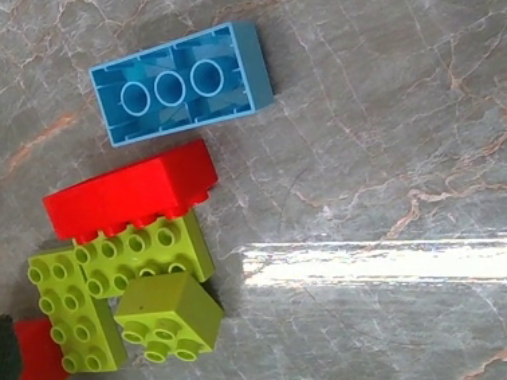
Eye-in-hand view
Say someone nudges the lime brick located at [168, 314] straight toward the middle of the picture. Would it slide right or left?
right

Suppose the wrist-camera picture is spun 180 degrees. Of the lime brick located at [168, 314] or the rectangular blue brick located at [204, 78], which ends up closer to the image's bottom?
the rectangular blue brick

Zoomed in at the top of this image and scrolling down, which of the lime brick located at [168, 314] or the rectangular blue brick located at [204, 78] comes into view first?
the rectangular blue brick

